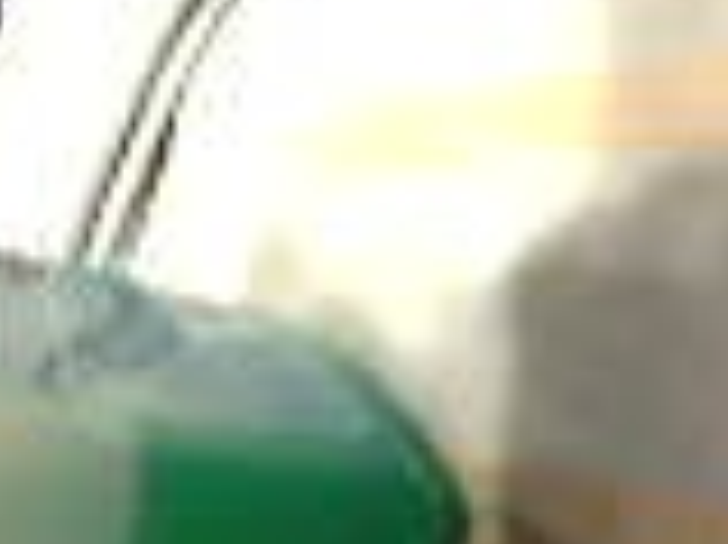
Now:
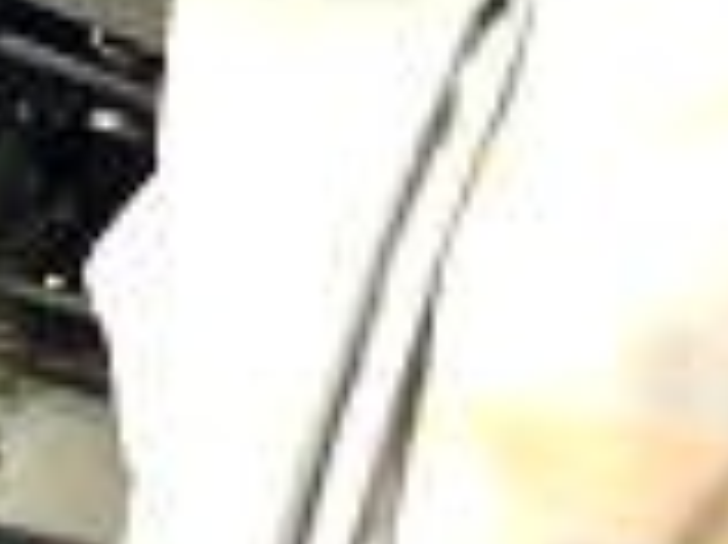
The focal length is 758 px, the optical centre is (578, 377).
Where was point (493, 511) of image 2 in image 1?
[192, 218]
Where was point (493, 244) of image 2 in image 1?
[215, 69]
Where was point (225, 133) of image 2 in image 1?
out of view
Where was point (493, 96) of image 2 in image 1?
out of view
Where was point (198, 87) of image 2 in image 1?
out of view
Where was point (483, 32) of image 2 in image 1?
out of view
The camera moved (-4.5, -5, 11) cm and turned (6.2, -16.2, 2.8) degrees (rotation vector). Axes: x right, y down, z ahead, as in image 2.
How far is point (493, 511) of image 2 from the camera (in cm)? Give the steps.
In image 1: (192, 218)
Lens distortion: too large to triangulate
Depth: about 15.5 cm
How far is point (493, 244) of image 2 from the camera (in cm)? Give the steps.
In image 1: (215, 69)
Lens distortion: too large to triangulate
Depth: about 17.8 cm
